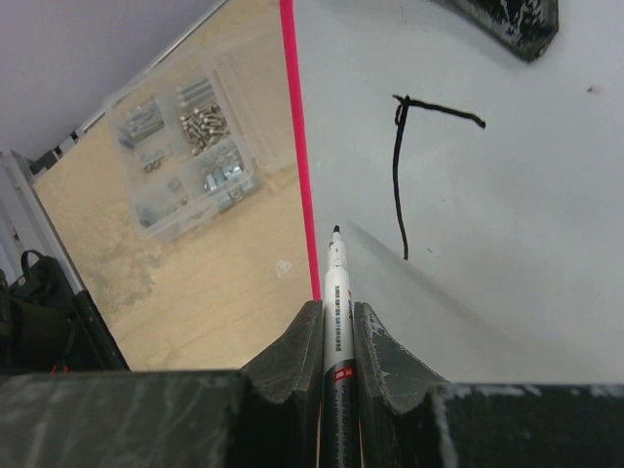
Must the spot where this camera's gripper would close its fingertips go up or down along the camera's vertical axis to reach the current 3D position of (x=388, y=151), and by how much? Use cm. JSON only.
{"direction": "up", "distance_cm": 6.3}

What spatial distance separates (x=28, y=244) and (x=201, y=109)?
265mm

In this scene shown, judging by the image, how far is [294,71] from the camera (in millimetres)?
175

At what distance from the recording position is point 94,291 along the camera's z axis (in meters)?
0.476

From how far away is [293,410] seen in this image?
0.198 ft

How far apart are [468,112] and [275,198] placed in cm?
29.8

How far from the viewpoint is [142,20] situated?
1.904 ft

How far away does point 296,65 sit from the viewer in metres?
0.172

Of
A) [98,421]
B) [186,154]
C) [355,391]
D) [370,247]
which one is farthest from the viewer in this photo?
[186,154]

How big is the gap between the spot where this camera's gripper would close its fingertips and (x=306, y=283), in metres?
0.245

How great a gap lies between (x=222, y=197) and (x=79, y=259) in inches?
7.79

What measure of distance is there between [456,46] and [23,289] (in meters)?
0.515

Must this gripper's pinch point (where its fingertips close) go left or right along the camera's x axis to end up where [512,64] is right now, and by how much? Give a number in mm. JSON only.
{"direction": "right", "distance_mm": 56}

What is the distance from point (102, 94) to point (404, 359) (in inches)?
25.77

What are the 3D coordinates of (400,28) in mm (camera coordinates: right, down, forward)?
(31, -72, 147)

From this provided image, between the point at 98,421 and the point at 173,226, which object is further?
the point at 173,226

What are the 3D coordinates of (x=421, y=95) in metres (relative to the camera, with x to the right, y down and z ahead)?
(0.041, -0.052, 0.156)

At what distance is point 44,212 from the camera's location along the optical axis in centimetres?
54.6

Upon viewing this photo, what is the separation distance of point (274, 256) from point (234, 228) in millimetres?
57

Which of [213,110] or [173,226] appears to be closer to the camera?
[173,226]

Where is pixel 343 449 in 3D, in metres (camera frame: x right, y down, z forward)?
(0.007, 0.050, 0.097)

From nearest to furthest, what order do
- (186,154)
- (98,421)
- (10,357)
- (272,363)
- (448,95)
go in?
(98,421)
(272,363)
(448,95)
(10,357)
(186,154)

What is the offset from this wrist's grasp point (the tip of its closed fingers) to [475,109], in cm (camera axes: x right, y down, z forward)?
(4.9, -7.3, 0.2)

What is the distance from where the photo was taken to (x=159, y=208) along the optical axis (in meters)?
0.446

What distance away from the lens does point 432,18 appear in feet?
0.459

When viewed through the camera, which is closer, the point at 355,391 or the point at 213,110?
the point at 355,391

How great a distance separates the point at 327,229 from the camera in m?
0.216
